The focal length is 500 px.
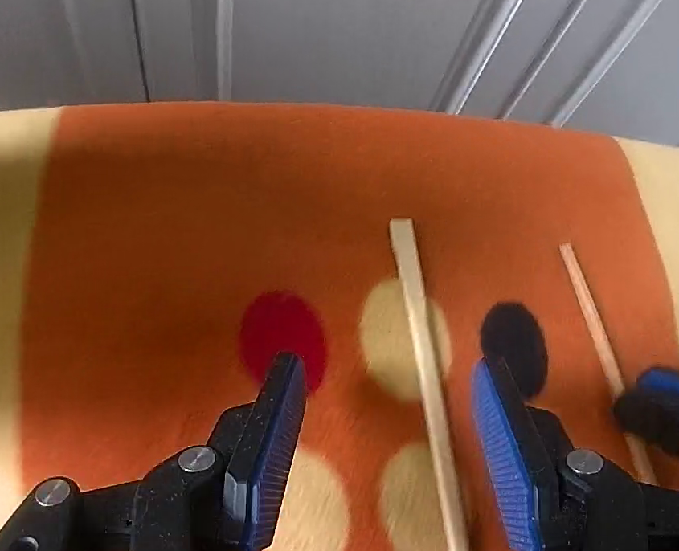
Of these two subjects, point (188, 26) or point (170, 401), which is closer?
point (170, 401)

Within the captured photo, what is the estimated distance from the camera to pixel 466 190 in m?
0.189

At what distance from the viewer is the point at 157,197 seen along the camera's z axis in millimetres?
167

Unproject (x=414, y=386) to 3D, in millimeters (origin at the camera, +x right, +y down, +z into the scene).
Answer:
(24, 36, 156)

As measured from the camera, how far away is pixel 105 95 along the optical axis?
1.688ft

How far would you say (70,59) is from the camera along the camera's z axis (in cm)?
45.0

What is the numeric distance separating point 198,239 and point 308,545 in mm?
104

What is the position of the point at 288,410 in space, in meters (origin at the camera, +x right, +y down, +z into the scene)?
(-0.011, 0.029, 0.104)

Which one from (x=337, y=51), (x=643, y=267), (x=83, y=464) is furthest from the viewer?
(x=337, y=51)

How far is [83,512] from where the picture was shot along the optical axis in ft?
0.239

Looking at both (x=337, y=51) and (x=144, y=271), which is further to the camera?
(x=337, y=51)

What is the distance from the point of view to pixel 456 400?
156 mm

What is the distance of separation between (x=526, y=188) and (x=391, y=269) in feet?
0.241

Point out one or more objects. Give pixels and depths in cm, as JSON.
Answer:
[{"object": "pale flat stick", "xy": [439, 410], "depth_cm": 15.1}]

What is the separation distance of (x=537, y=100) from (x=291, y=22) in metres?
0.333

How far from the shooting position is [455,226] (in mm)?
182

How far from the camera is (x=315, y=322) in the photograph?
15.9 cm

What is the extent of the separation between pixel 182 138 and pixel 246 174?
3.1 centimetres
